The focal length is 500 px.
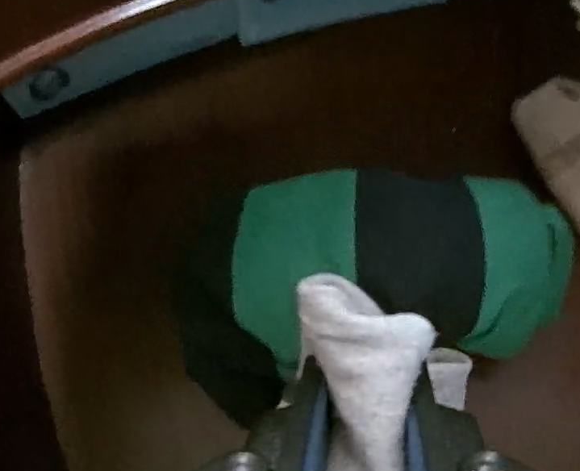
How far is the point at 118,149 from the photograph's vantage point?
20.5 centimetres

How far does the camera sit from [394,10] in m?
0.231

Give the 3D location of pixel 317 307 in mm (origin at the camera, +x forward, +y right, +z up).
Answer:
(103, 6, -15)

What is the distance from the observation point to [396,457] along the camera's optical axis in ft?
0.297

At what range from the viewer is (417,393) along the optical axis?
0.096 meters

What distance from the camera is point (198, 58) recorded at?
0.225 metres

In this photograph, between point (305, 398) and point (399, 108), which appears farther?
point (399, 108)

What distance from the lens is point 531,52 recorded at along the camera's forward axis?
214mm

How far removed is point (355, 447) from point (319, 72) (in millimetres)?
167

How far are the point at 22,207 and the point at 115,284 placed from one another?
0.209ft

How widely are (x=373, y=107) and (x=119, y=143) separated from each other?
0.112 metres

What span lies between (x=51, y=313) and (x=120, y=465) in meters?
0.064

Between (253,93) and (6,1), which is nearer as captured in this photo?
(6,1)

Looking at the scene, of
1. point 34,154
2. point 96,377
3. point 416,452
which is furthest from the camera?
point 34,154

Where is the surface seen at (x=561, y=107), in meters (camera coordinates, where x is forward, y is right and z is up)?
(0.171, 0.107, 0.053)

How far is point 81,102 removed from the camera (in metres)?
0.219

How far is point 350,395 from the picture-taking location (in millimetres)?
95

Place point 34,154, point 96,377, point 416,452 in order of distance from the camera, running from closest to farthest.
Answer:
point 416,452
point 96,377
point 34,154

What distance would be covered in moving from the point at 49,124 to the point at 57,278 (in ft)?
0.267

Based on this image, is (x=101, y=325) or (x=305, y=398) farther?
(x=101, y=325)

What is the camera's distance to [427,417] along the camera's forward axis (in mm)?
88

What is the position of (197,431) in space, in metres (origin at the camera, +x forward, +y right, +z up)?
(0.154, -0.032, -0.064)

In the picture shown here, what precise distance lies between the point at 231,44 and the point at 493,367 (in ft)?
0.606
